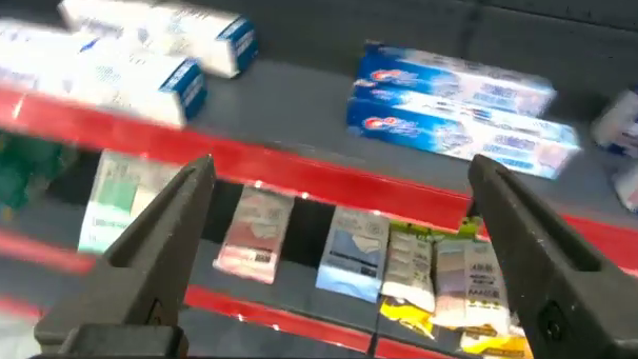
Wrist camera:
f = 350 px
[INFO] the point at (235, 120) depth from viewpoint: 337 millimeters
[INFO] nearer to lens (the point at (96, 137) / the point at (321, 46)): the point at (96, 137)
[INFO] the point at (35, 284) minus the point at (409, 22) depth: 460 millimeters
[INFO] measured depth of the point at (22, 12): 484 millimeters
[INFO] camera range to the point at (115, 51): 330 millimeters
